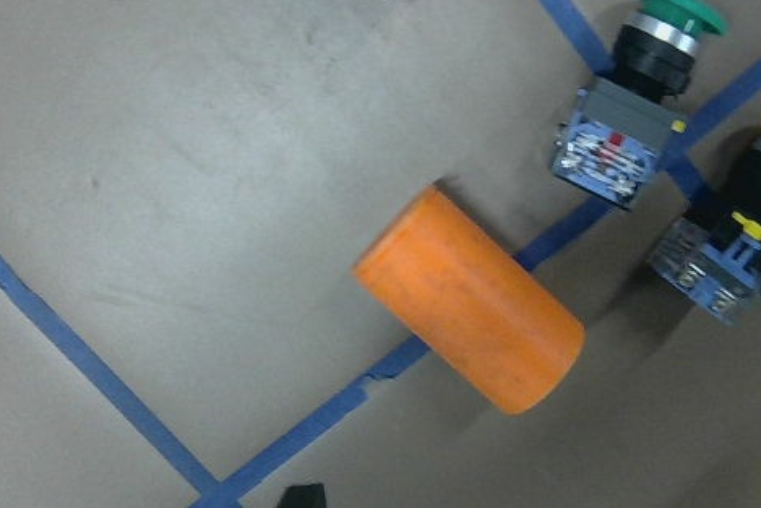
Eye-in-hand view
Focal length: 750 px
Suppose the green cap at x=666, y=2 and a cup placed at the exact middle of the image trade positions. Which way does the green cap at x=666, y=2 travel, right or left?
left
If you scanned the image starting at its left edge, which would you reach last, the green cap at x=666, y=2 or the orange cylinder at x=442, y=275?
the green cap
